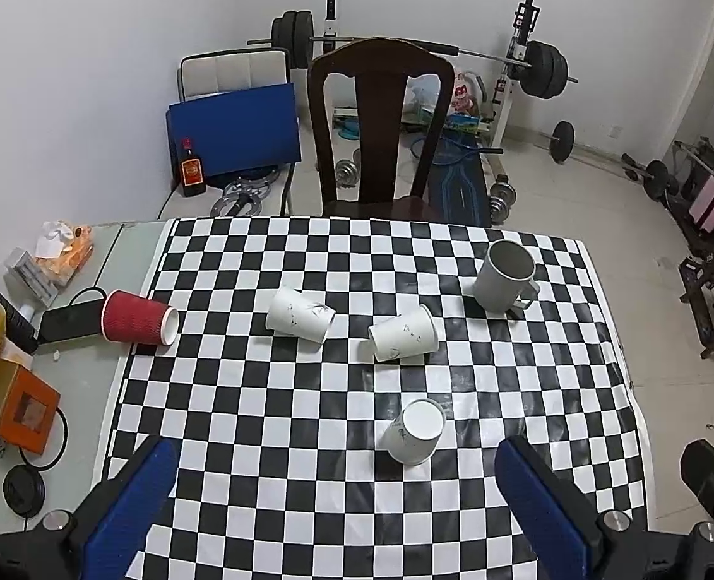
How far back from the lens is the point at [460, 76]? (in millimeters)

Somewhere near 1795 mm.

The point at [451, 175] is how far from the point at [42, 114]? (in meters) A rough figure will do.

The distance is about 1.71 m.

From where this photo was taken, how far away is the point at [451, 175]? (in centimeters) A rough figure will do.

Around 183 cm.

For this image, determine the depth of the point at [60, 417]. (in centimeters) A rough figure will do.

The camera is 48 cm from the point at [60, 417].

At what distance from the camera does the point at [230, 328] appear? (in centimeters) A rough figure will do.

Looks like 61 cm.

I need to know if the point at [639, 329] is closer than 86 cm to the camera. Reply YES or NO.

NO.

